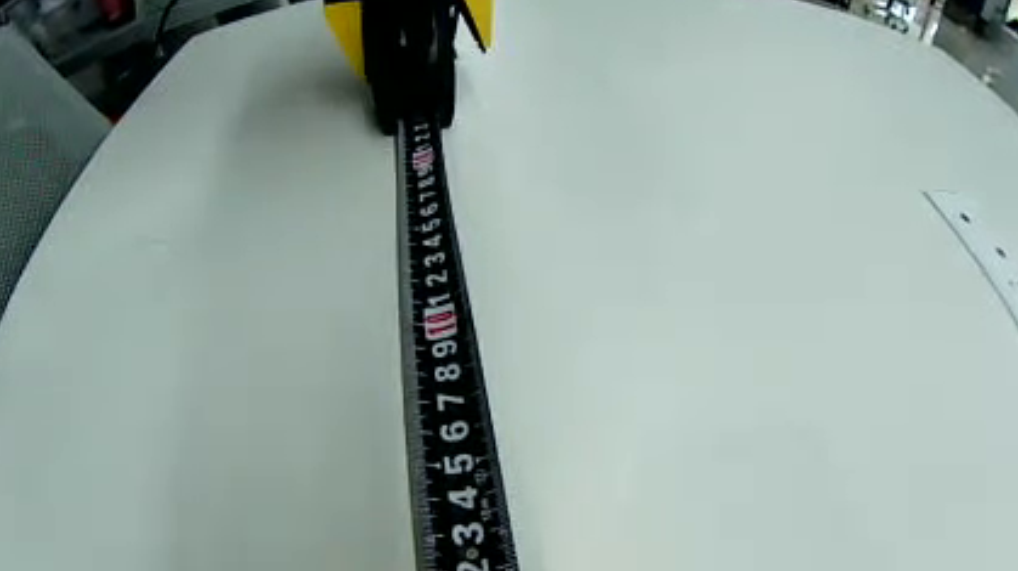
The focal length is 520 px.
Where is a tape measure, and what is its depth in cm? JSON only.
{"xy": [467, 564], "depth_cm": 12.1}
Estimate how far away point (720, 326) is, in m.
0.174
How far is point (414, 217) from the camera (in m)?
0.199
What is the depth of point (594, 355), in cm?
16.9
